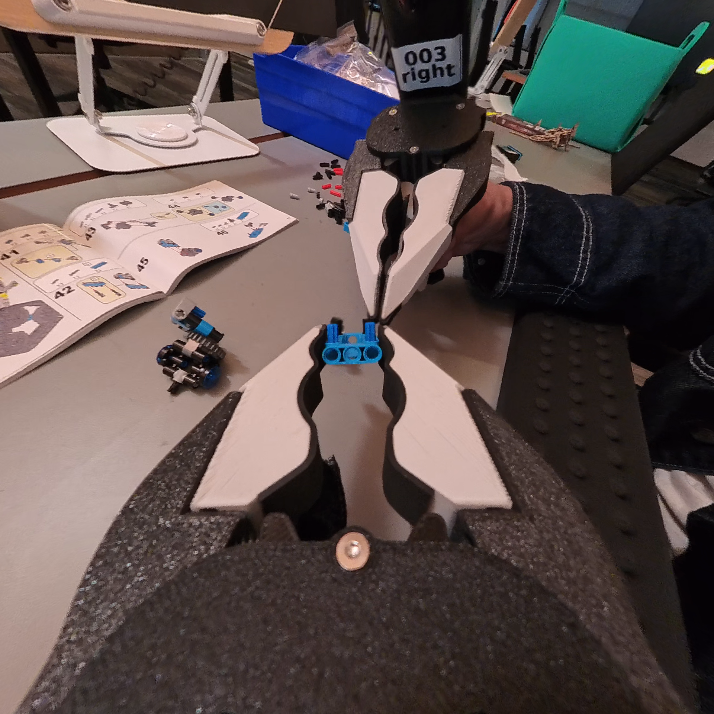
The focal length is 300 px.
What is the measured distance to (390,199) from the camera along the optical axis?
17.9 centimetres

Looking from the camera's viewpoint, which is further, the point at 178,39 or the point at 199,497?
the point at 178,39

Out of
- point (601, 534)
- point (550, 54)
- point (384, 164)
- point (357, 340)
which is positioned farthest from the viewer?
point (550, 54)

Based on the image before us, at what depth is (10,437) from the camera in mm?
163

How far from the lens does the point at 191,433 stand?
0.259ft

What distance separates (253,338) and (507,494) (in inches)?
8.35

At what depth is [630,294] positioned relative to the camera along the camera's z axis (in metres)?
0.273

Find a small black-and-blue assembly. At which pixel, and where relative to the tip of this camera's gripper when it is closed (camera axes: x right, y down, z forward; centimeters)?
(191,348), offset (-10.7, 0.9, 4.1)

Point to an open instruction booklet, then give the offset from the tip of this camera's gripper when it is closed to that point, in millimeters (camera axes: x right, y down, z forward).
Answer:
(115,251), offset (-207, -77, 105)

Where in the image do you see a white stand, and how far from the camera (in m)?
(154, 139), 0.403 m

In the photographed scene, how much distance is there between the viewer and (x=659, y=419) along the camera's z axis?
9.83 inches

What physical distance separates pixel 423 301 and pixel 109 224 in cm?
29.8

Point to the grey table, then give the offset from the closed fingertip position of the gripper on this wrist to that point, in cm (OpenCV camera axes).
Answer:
(270, 270), offset (-8.4, -7.0, 14.1)

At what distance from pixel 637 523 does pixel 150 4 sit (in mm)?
569

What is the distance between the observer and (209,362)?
0.201 meters

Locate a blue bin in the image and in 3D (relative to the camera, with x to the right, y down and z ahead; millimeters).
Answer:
(317, 104), at (-64, -404, 479)

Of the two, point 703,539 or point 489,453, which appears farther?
point 703,539

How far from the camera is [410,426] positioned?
81mm

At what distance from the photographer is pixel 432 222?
166 millimetres

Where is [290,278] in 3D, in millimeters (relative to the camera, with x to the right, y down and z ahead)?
(-64, -77, 293)

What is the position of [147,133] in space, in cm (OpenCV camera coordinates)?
(-28.4, -30.3, 40.6)

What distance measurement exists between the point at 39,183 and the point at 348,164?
34.3 centimetres
